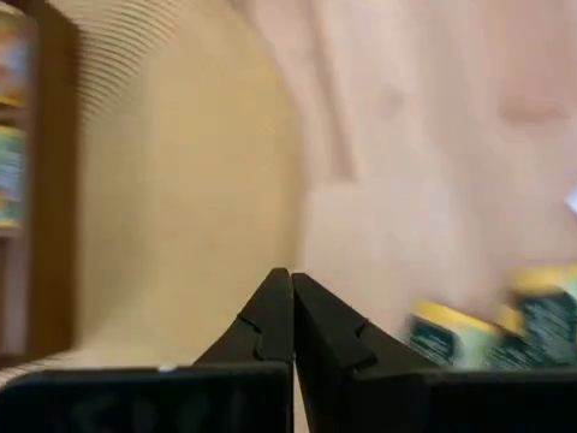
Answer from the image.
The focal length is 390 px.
point (274, 107) depth value = 26 cm.
measured depth of point (160, 314) = 26 cm.
point (4, 208) camera depth = 24 cm.
point (170, 283) depth from viewpoint = 26 cm.
depth of point (442, 134) = 25 cm.
